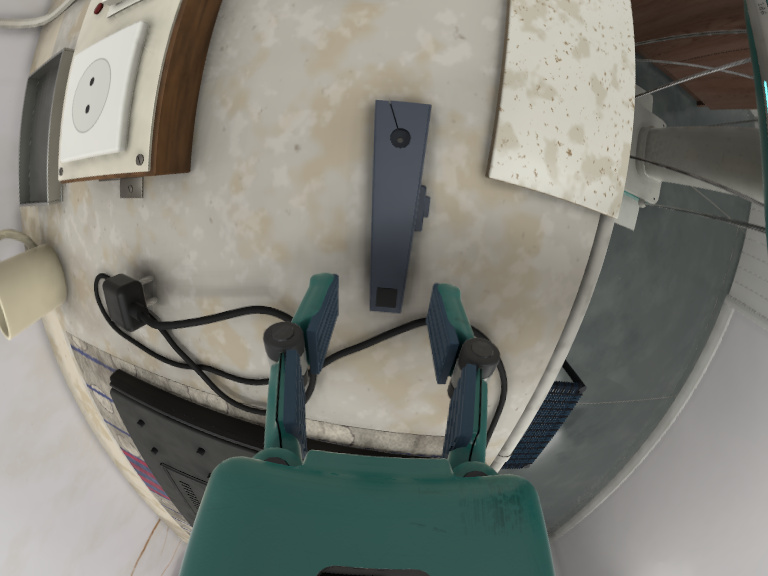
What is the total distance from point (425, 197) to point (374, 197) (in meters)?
0.028

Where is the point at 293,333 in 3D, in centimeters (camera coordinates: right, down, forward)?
(-3.2, 1.6, 9.9)

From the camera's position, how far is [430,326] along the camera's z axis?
0.142 meters

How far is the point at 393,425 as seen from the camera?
0.741ft

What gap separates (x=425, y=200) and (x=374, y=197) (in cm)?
2.9

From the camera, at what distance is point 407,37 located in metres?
0.124

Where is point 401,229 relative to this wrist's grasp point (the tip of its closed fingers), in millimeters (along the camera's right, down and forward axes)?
(10, -44, 21)

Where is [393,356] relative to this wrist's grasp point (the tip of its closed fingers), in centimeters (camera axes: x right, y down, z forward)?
(0.7, 3.5, 6.4)

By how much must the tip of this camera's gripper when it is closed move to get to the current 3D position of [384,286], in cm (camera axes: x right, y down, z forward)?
(0.1, -1.3, 3.5)

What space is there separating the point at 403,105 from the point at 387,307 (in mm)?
115

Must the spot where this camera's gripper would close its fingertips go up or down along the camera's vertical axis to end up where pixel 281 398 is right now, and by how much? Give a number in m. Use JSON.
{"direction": "down", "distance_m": 0.019}

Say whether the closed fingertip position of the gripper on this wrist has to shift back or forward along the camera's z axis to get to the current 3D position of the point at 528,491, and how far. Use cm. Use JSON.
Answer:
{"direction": "back", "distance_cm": 9.1}

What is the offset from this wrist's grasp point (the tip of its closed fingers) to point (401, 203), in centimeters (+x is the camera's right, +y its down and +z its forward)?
(1.0, -5.7, 1.5)

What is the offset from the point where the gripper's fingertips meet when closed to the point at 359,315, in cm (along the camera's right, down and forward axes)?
(-1.5, 0.5, 5.3)

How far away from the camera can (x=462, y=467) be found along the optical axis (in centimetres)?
6.2

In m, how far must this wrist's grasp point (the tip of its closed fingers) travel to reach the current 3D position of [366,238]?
0.055

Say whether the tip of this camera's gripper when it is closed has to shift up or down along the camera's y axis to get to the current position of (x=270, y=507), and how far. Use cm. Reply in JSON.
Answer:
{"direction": "down", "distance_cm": 2.7}

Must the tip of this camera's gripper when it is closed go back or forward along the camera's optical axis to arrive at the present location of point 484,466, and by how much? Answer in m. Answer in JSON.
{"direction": "back", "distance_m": 0.074}

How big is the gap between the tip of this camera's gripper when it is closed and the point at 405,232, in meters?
0.049

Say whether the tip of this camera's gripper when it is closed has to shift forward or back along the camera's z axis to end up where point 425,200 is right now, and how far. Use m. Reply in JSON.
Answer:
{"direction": "forward", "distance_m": 0.021}
